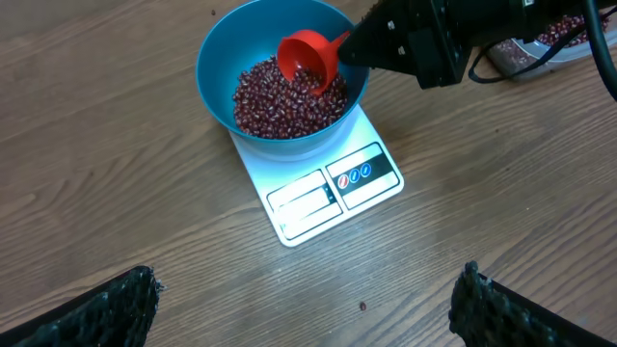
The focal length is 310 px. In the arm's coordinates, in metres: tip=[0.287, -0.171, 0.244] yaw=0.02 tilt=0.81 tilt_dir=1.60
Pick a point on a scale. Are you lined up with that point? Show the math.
Scale: at (318, 197)
Spot straight below the gripper: (310, 289)
Offset right in the picture: about 0.009 m
Offset up in the picture: about 0.095 m
Picture right, in the arm's axes = (cos(yaw), sin(yaw)) = (cos(0.02), sin(0.02)) = (1.000, 0.020)
Picture up, in the arm's axes = (-sin(yaw), cos(yaw)) = (-0.020, 1.000)
Move = offset right * picture right + offset up * picture up = 0.009 * (1.000, 0.020) + 0.095 * (-0.020, 1.000) = (0.007, 0.095) m
Goal = tip + move = (0.287, -0.171) + (0.007, 0.095) = (0.294, -0.076) m
Distance to move = sqrt(0.007^2 + 0.095^2) = 0.095 m
Lined up (within 0.02 m)? 0.095 >= 0.02, so no
